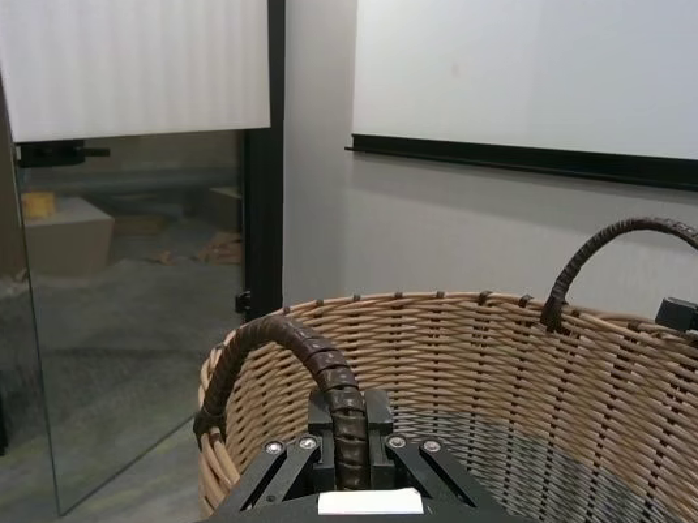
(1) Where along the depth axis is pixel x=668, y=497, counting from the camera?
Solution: around 0.371 meters
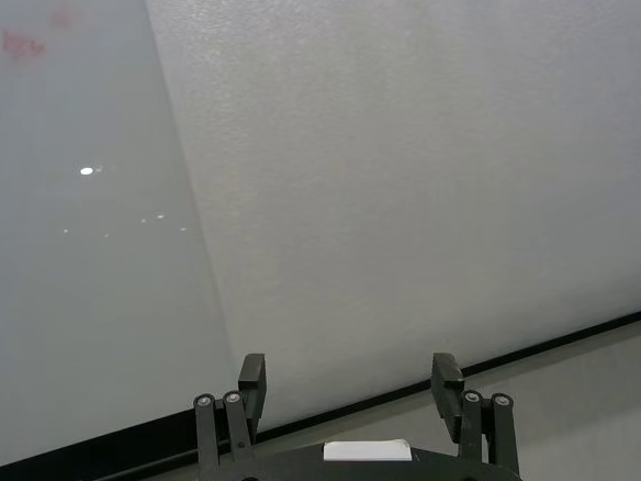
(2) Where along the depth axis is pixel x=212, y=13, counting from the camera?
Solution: around 0.522 meters
